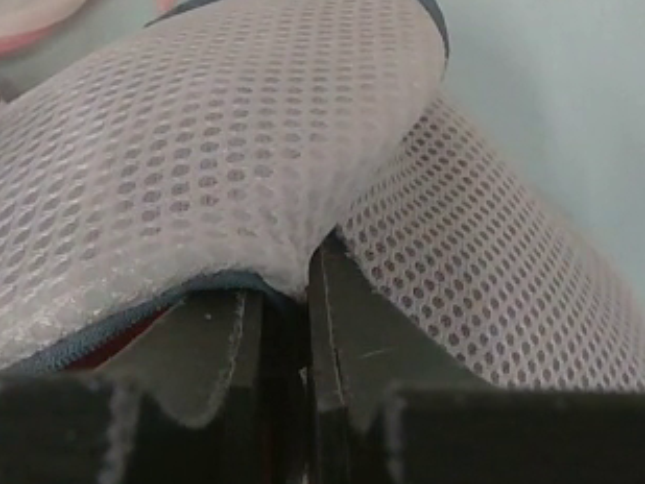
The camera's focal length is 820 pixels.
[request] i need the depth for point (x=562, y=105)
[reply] 11.5in
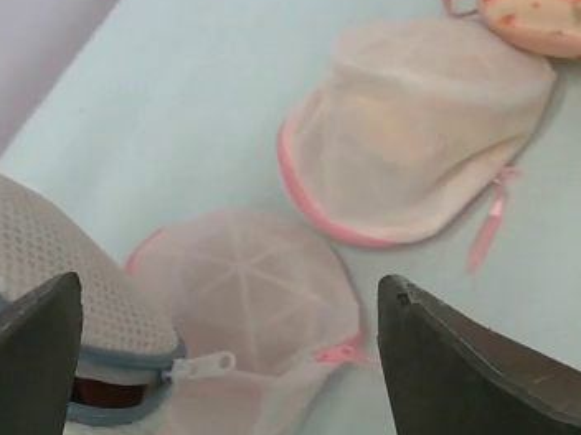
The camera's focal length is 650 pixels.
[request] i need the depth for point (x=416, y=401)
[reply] 4.8in
